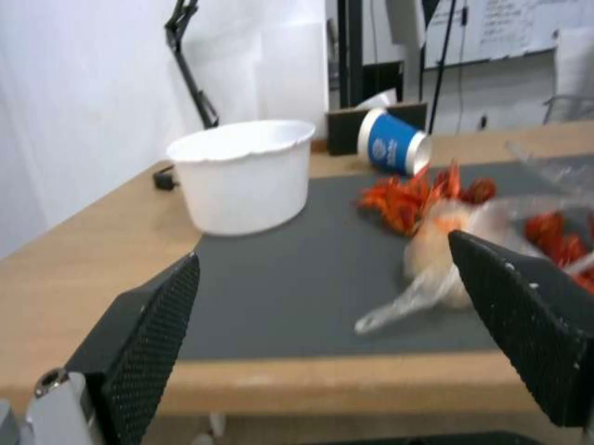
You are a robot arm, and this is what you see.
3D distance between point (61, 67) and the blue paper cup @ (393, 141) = 87.8 cm
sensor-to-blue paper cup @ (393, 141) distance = 54.0 cm
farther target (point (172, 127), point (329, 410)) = point (172, 127)
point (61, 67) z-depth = 80.4 cm
